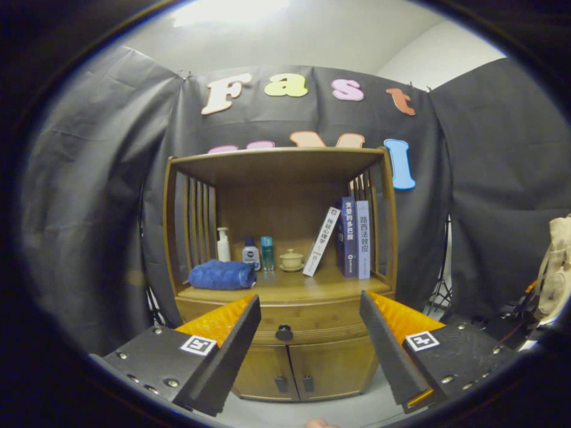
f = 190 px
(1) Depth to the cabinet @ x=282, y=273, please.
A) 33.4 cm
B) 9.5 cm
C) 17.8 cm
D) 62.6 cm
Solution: D
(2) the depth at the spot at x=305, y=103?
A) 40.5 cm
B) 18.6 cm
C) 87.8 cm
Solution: C
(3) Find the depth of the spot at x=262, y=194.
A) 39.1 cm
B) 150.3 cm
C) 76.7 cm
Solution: C
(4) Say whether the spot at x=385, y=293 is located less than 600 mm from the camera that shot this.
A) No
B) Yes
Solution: B
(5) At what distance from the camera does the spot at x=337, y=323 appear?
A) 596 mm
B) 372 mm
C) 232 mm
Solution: B
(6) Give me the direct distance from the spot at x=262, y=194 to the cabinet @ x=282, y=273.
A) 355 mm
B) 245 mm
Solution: A
